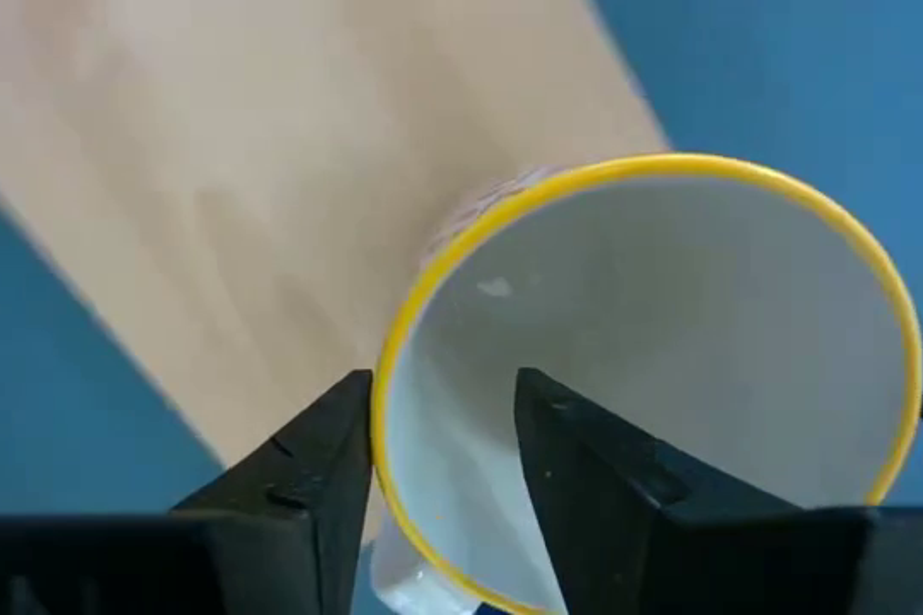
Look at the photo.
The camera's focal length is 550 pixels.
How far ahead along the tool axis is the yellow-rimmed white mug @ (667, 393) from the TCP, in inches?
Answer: 0.7 in
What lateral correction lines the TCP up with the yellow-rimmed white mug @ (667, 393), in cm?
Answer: 5.1 cm right
